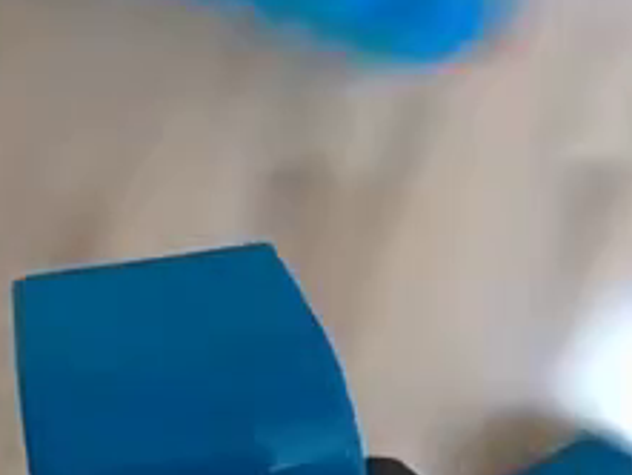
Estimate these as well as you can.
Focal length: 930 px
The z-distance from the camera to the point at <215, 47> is 30 cm.
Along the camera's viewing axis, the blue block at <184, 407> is 9 cm out.
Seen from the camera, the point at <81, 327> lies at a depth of 10 cm.
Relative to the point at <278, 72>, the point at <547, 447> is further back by 8 cm.
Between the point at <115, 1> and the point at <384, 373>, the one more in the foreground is the point at <115, 1>.
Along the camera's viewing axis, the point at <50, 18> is 28 cm out.
